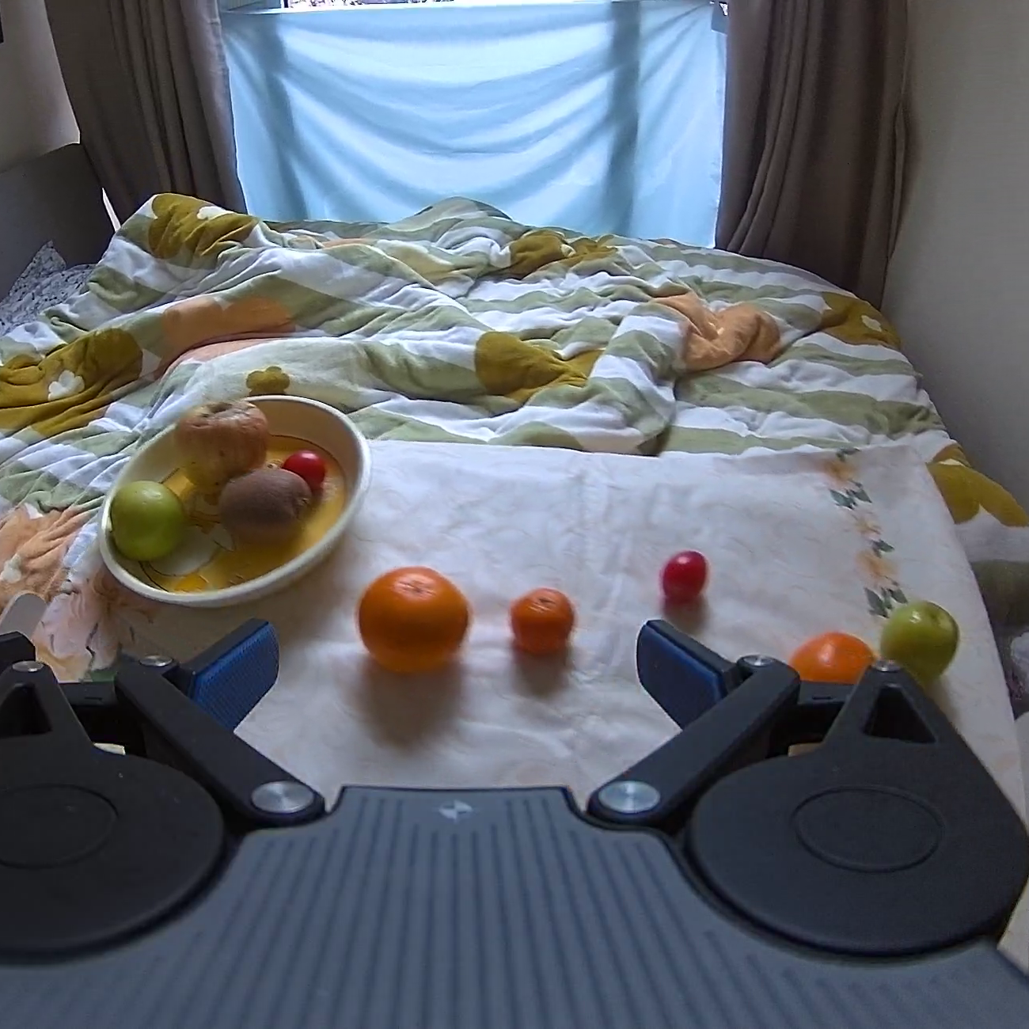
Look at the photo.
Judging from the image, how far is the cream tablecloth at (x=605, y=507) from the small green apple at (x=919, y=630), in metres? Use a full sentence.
The Euclidean distance from the cream tablecloth at (x=605, y=507) to the small green apple at (x=919, y=630) measures 0.220 metres.

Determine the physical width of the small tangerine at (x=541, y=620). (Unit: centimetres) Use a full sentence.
The true width of the small tangerine at (x=541, y=620) is 3.3 centimetres.

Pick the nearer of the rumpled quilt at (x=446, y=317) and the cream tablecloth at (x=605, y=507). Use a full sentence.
Between the rumpled quilt at (x=446, y=317) and the cream tablecloth at (x=605, y=507), the one closer to the camera is the cream tablecloth.

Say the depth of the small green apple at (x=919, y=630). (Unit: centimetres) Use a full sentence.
From the lens, the small green apple at (x=919, y=630) is about 24.2 centimetres away.

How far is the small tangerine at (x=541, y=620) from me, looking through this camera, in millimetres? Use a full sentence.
The distance between the lens and the small tangerine at (x=541, y=620) is 296 millimetres.

